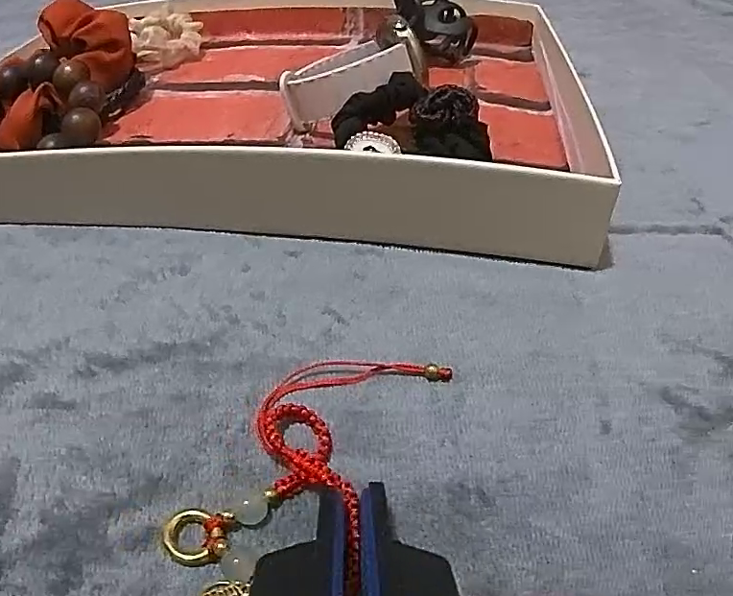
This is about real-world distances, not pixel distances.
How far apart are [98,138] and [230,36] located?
0.517 ft

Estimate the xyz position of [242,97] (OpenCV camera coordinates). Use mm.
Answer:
(-63, -105, 293)

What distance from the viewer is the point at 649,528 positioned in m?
0.117

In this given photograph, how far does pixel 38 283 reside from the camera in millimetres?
179

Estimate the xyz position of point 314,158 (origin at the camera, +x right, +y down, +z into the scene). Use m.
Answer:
(-0.016, -0.042, 0.177)

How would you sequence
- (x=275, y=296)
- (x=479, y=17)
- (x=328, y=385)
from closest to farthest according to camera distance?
1. (x=328, y=385)
2. (x=275, y=296)
3. (x=479, y=17)

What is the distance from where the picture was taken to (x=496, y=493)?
125 mm

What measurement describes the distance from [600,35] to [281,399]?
0.417 meters

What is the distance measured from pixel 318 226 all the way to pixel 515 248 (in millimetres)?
64

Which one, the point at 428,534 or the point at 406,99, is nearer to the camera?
the point at 428,534

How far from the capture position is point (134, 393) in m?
0.144

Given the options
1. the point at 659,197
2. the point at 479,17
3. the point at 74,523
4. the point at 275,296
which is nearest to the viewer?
the point at 74,523

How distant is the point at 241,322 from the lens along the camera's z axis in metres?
0.164

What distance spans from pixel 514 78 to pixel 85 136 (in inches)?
9.00

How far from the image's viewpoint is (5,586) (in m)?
0.101

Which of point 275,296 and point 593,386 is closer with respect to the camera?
point 593,386

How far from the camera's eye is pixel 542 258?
0.189 m

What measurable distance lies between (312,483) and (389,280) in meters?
0.073

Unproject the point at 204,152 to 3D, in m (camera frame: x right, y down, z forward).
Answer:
(-0.050, -0.047, 0.179)

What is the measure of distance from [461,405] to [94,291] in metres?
0.118

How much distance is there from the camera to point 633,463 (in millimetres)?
131

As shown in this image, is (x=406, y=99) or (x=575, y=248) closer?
(x=575, y=248)

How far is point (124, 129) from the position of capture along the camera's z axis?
0.271m
